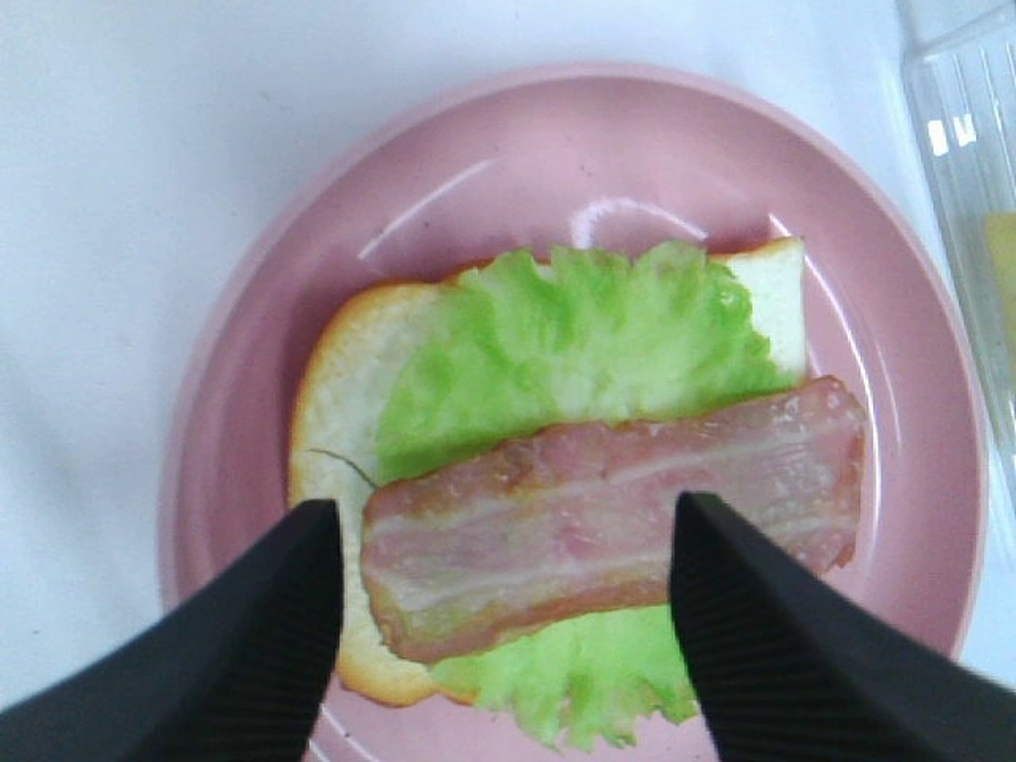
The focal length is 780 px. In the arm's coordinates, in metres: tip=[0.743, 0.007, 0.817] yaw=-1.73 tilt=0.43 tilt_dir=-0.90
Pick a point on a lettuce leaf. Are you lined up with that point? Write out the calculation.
Lettuce leaf: at (591, 334)
Going straight down, the gripper lands at: (436, 484)
Offset right in the picture ≈ 0.038 m
Offset up in the picture ≈ 0.032 m
Picture right, in the arm's axes = (cos(yaw), sin(yaw)) = (cos(-1.73), sin(-1.73)) = (-0.159, -0.987)
Picture up, in the arm's axes = (-sin(yaw), cos(yaw)) = (0.987, -0.159)
Move = offset right * picture right + offset up * picture up = 0.038 * (-0.159, -0.987) + 0.032 * (0.987, -0.159) = (0.026, -0.043) m
Target = tip + move = (0.743, 0.007) + (0.026, -0.043) = (0.769, -0.036) m
Length of the move = sqrt(0.026^2 + (-0.043)^2) = 0.050 m
Lined up (within 0.02 m)? 0.050 >= 0.02, so no
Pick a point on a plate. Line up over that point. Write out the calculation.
Plate: at (605, 154)
Going straight down, the gripper lands at: (436, 484)
Offset right in the picture ≈ 0.047 m
Offset up in the picture ≈ 0.075 m
Picture right, in the arm's axes = (cos(yaw), sin(yaw)) = (cos(-1.73), sin(-1.73)) = (-0.159, -0.987)
Picture up, in the arm's axes = (-sin(yaw), cos(yaw)) = (0.987, -0.159)
Move = offset right * picture right + offset up * picture up = 0.047 * (-0.159, -0.987) + 0.075 * (0.987, -0.159) = (0.067, -0.058) m
Target = tip + move = (0.743, 0.007) + (0.067, -0.058) = (0.810, -0.051) m
Length of the move = sqrt(0.067^2 + (-0.058)^2) = 0.089 m
Lined up before the move (within 0.02 m)? 0.089 >= 0.02, so no
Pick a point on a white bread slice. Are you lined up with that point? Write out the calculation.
White bread slice: at (378, 326)
Going straight down, the gripper lands at: (436, 484)
Offset right in the picture ≈ -0.010 m
Offset up in the picture ≈ 0.033 m
Picture right, in the arm's axes = (cos(yaw), sin(yaw)) = (cos(-1.73), sin(-1.73)) = (-0.159, -0.987)
Picture up, in the arm's axes = (-sin(yaw), cos(yaw)) = (0.987, -0.159)
Move = offset right * picture right + offset up * picture up = -0.010 * (-0.159, -0.987) + 0.033 * (0.987, -0.159) = (0.034, 0.005) m
Target = tip + move = (0.743, 0.007) + (0.034, 0.005) = (0.777, 0.012) m
Length of the move = sqrt(0.034^2 + 0.005^2) = 0.034 m
Lined up (within 0.02 m)? 0.034 >= 0.02, so no
